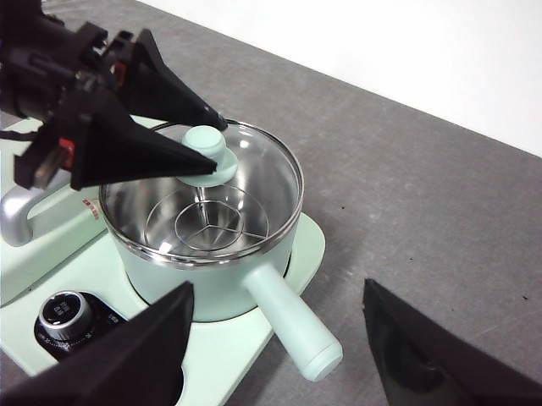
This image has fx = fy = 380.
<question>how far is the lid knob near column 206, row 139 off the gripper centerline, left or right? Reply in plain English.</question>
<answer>Should be 0.051 m to the left.</answer>
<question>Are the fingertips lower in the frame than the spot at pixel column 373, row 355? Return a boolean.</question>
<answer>False.</answer>
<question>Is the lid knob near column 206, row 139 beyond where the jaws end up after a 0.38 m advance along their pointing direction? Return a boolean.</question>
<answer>False</answer>
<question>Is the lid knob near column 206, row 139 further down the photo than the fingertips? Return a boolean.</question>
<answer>False.</answer>
